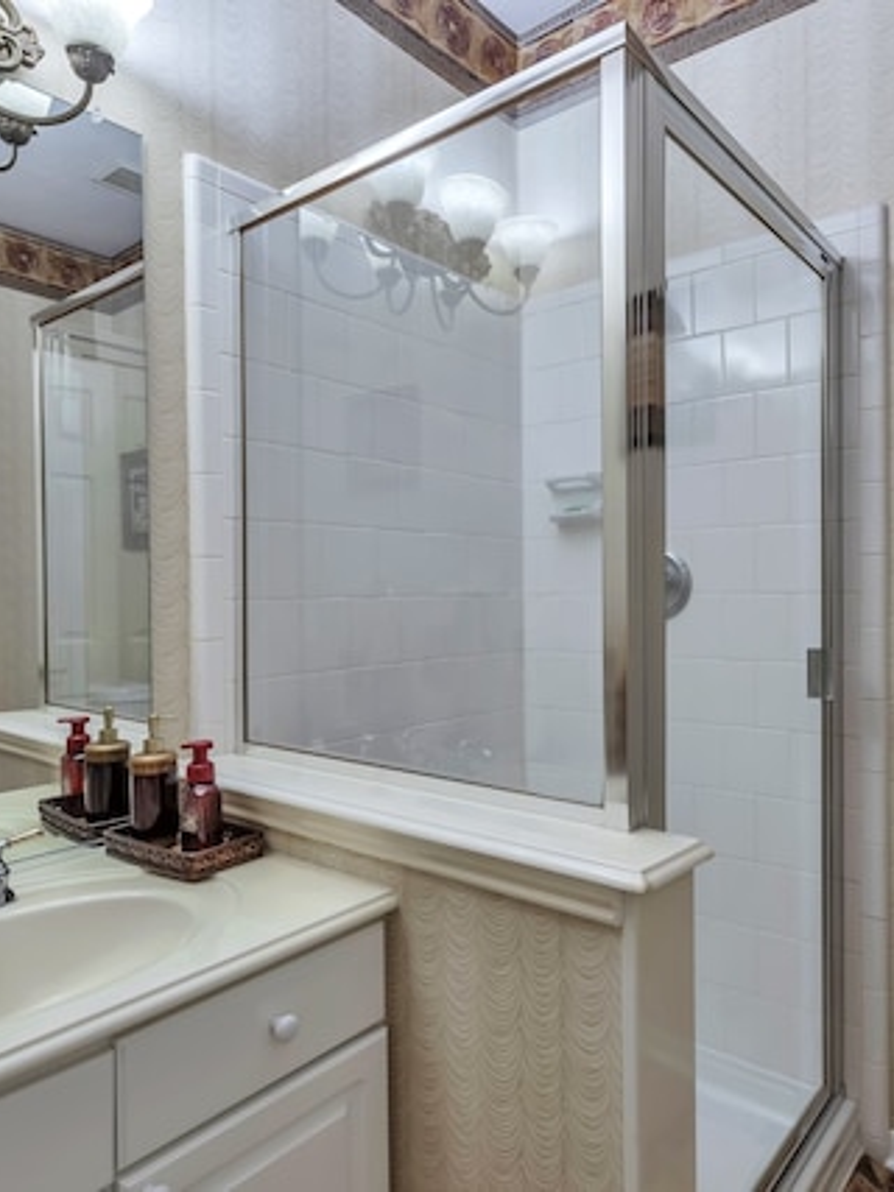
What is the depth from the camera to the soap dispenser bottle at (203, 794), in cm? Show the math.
Edge pixels: (201, 739), (200, 850)
Real size across the view ≈ 16.6 cm
Size in pixels = √((201 - 200)² + (850 - 739)²) = 111 px
Focal length ≈ 820 px
Distance from the camera = focal length × real size / size in pixels = 820 × 16.6 / 111 = 122.6 cm
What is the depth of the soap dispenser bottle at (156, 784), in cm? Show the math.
Edge pixels: (153, 715), (153, 837)
Real size across the view ≈ 18.6 cm
Size in pixels = 837 - 715 = 122 px
Distance from the camera = focal length × real size / size in pixels = 820 × 18.6 / 122 = 125.0 cm
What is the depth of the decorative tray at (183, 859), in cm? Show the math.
Edge pixels: (106, 851), (267, 844)
Real size across the view ≈ 23.5 cm
Size in pixels = √((267 - 106)² + (851 - 844)²) = 161 px
Distance from the camera = focal length × real size / size in pixels = 820 × 23.5 / 161 = 119.7 cm
